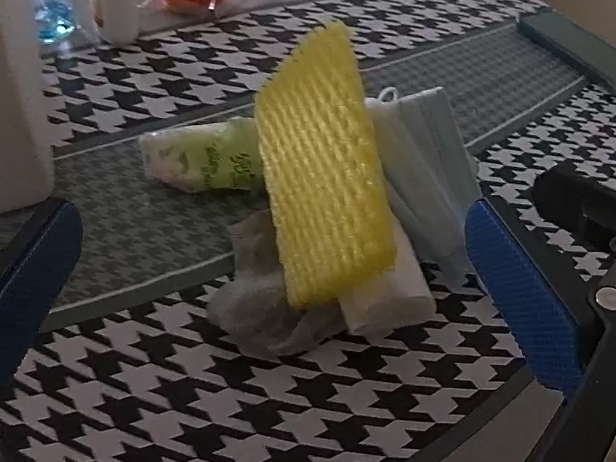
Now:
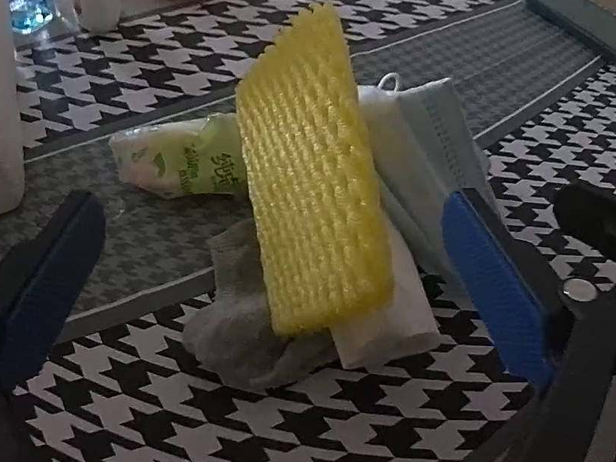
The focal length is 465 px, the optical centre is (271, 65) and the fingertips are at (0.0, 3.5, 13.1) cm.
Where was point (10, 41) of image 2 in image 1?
[36, 49]
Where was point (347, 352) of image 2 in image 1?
[353, 318]
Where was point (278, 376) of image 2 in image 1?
[293, 343]
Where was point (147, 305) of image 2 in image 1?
[172, 285]
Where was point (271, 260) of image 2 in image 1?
[288, 239]
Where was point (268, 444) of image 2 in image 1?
[282, 406]
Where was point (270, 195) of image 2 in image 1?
[287, 184]
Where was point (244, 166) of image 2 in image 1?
[261, 163]
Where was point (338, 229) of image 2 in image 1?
[349, 204]
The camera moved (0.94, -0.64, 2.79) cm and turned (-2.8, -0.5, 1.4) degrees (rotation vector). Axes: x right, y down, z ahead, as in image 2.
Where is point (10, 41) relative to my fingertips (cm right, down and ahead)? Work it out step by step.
Match in image 1: (36, 49)
Lens distortion: too large to triangulate
Estimated depth ≈ 27.1 cm
Right of the camera ≈ -17.2 cm
Down from the camera ≈ -1.5 cm
Offset = (right, down, depth) − fingertips = (-17.2, -1.5, 27.1) − (0.0, 3.5, 13.1) = (-17.2, -5.0, 14.0) cm
If I closed now, would that point be between the fingertips? no
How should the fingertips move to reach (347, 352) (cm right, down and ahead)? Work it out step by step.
Match in image 1: (353, 318)
Lens distortion: too large to triangulate
Estimated depth ≈ 12.0 cm
Right of the camera ≈ 2.3 cm
Down from the camera ≈ 8.7 cm
Offset = (right, down, depth) − fingertips = (2.3, 8.7, 12.0) − (0.0, 3.5, 13.1) = (2.3, 5.2, -1.1) cm
If I closed now, would that point be between the fingertips? no
